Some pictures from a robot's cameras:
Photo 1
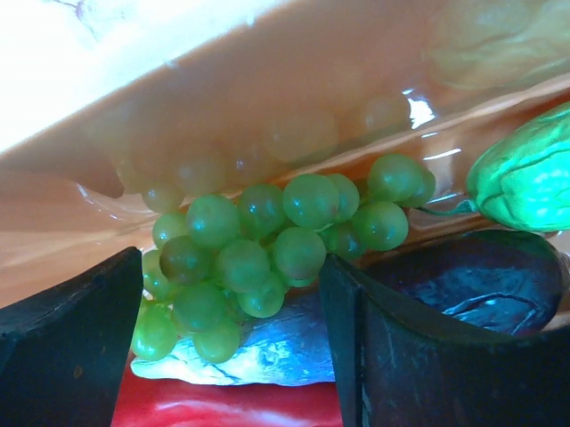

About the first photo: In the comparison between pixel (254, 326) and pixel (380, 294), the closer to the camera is pixel (380, 294).
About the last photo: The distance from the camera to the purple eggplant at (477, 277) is 13.3 cm.
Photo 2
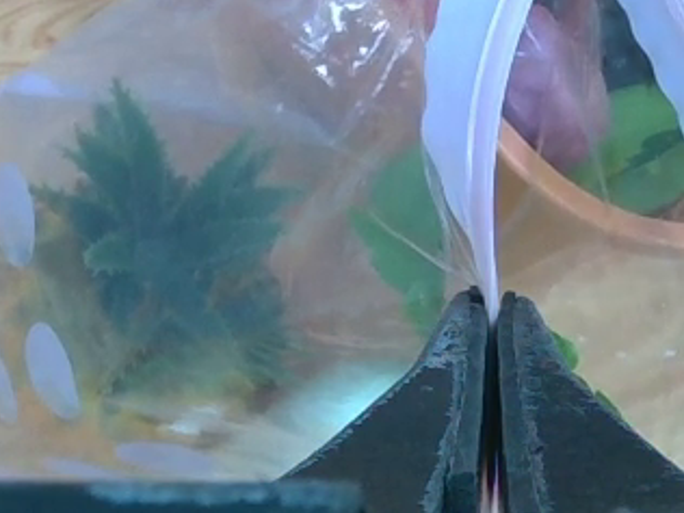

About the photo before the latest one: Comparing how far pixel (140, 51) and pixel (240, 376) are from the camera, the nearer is pixel (240, 376).
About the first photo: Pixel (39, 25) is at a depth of 24.3 cm.
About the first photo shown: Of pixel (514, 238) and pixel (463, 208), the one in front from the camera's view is pixel (514, 238).
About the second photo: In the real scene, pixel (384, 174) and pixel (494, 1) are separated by 3.5 cm, point to point.
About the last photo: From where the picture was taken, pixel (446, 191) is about 13.8 cm away.
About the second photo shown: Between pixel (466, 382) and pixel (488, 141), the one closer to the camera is pixel (466, 382).
